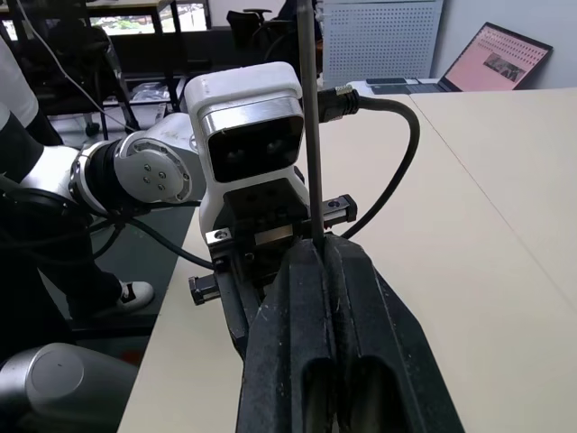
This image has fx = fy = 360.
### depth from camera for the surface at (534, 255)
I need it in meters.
0.374 meters

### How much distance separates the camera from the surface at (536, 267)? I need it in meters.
0.361 meters

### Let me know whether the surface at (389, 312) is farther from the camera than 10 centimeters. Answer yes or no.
no

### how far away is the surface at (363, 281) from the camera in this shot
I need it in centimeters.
7.1 centimeters

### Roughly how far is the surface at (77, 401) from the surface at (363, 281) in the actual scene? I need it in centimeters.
41.5 centimeters

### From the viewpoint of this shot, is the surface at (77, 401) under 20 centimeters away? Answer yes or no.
no

